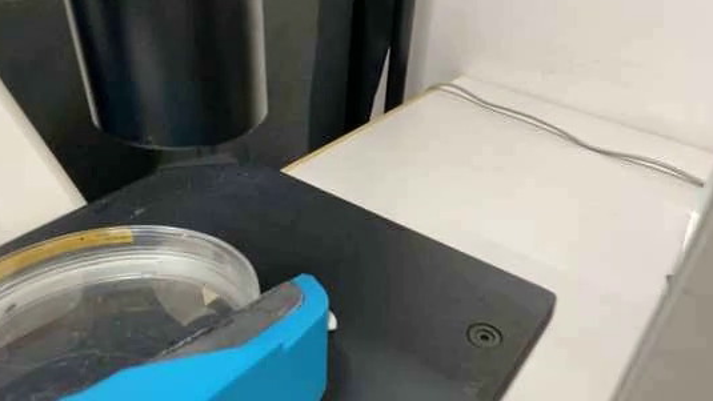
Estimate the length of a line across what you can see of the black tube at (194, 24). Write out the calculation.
True span ≈ 4.2 cm
Edge pixels: (73, 31), (262, 21)
Span in the image = √((262 - 73)² + (31 - 21)²) = 189 px
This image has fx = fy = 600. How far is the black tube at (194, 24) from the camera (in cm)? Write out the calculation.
Distance = focal length · true span / span in the image = 600 · 4.2 / 189 = 13.3 cm
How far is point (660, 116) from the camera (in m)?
0.74
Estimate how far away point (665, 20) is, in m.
0.70
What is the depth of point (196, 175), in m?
0.29
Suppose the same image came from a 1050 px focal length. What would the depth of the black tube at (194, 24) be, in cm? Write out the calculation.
Distance = focal length · true span / span in the image = 1050 · 4.2 / 189 = 23.3 cm
